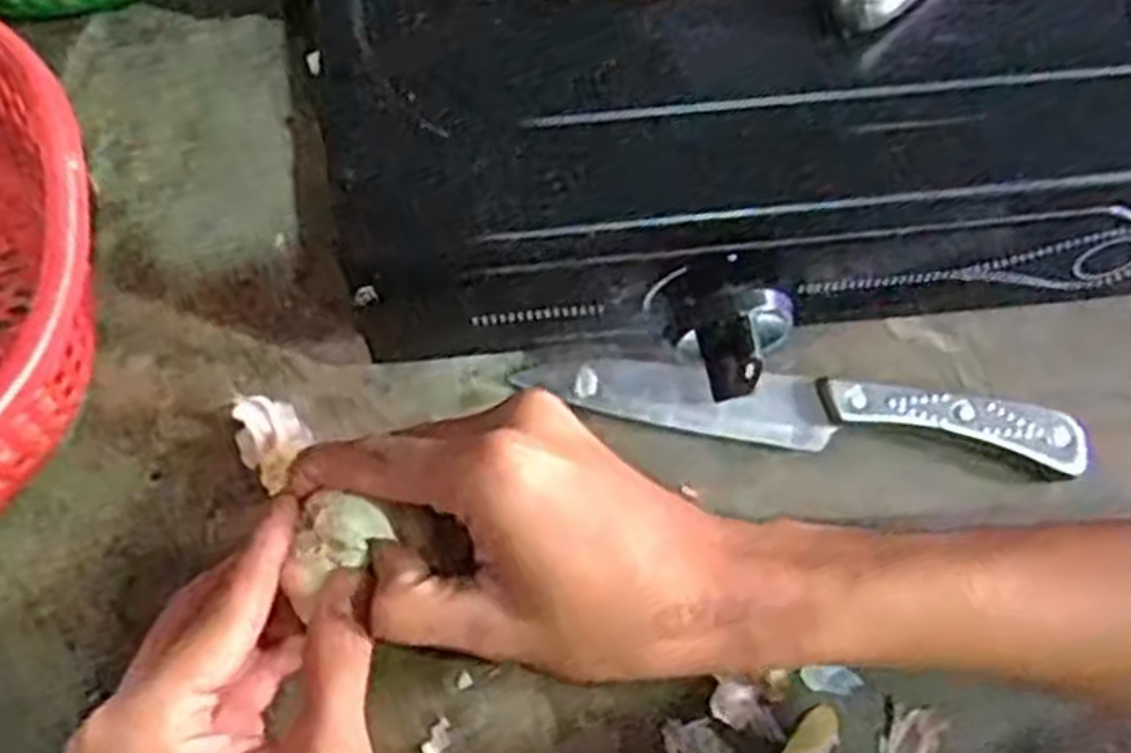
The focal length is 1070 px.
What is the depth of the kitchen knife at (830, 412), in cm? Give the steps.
Edge pixels: (509, 382), (1087, 446)
True size parallel to the image plane ≈ 21.5 cm
Size in pixels = √((1087 − 509)² + (446 − 382)²) = 582 px
Distance = focal length × true size / size in pixels = 1070 × 21.5 / 582 = 39.5 cm
